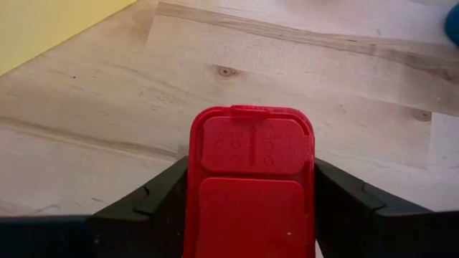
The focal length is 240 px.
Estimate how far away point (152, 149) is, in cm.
16.9
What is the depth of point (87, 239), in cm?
3.7
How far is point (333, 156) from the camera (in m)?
0.166
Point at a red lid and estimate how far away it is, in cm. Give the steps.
Position in the image: (251, 197)
Edges: (188, 181), (313, 181)
Span in the image = 313 - 188 = 125 px
Physical span ≈ 4.6 cm
Distance from the camera = focal length * physical span / span in the image = 240 * 4.6 / 125 = 8.8 cm
